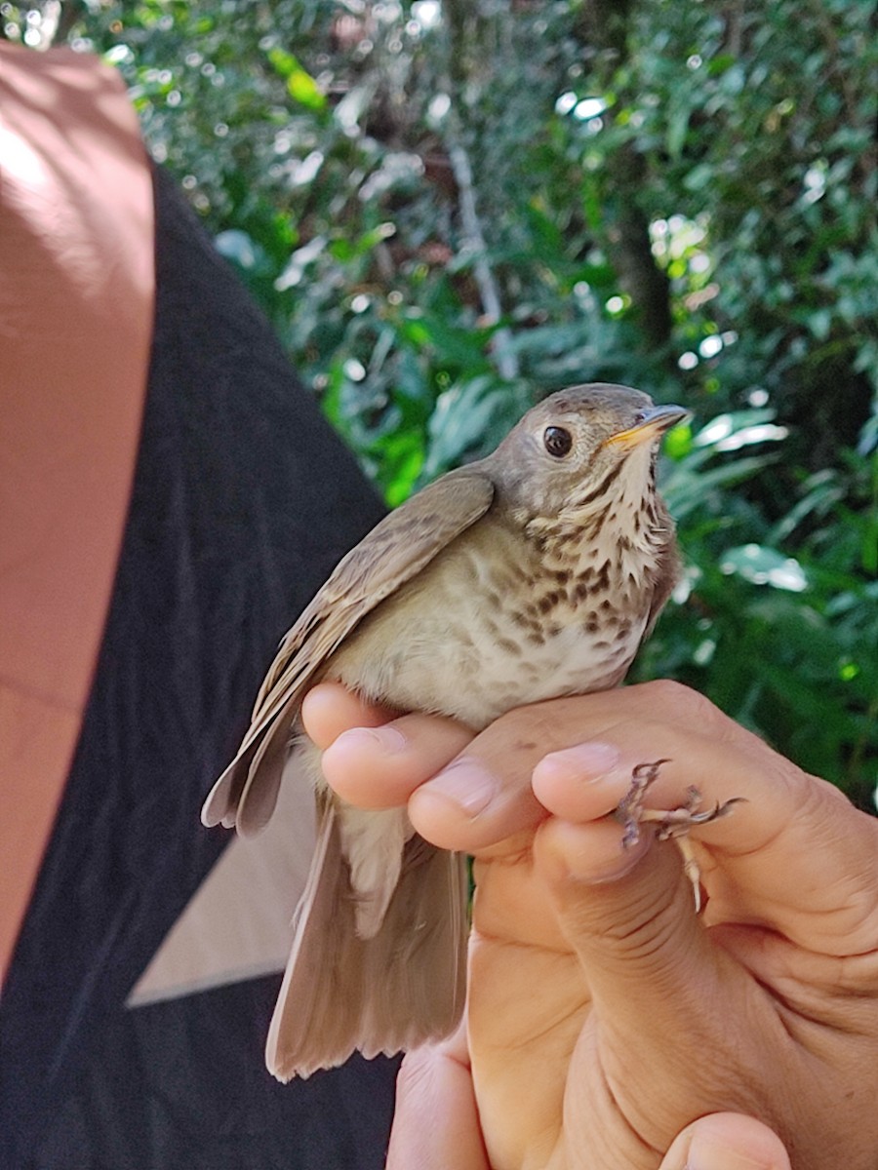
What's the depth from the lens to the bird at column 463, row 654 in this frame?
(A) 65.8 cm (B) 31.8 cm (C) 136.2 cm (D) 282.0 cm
(B)
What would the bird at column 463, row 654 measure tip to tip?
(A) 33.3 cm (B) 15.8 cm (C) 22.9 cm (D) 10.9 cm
(B)
